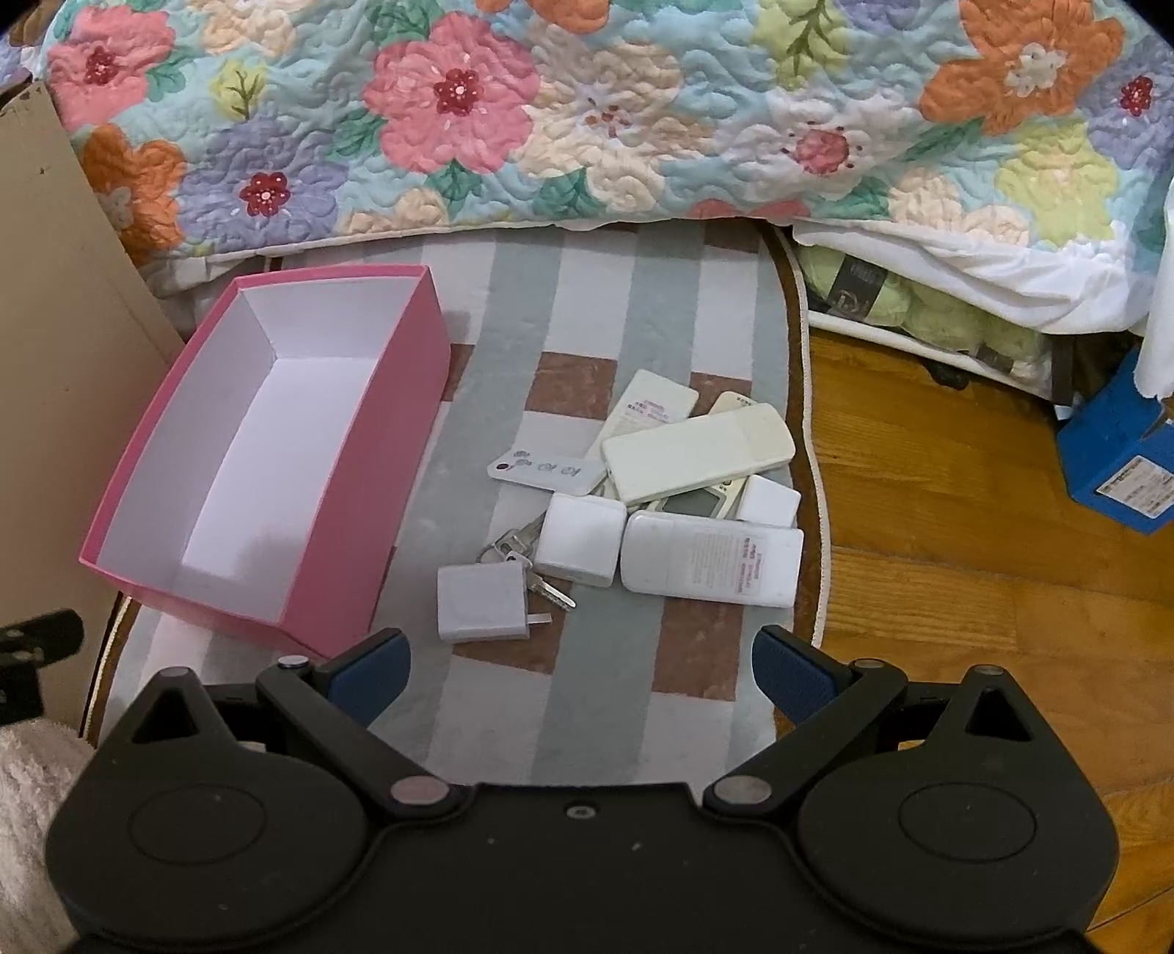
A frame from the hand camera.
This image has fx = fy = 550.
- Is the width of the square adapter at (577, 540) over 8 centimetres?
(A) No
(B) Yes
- (A)
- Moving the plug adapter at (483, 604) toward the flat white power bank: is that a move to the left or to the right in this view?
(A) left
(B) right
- (B)
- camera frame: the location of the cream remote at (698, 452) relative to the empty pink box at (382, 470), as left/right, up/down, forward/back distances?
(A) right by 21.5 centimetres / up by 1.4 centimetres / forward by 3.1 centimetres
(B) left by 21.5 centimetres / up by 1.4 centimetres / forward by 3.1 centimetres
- (A)
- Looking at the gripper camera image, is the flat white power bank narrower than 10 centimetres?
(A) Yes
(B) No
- (A)
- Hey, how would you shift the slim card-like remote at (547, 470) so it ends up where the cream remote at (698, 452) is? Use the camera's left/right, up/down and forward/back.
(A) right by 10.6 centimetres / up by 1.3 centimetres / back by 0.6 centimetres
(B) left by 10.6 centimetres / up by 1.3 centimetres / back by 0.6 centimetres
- (A)
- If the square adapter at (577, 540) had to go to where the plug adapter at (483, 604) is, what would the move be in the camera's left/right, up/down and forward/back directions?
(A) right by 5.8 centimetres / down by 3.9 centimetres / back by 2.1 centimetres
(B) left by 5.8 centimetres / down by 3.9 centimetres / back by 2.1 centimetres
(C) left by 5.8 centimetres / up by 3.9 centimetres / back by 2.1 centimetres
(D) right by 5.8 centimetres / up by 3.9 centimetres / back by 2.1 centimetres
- (B)
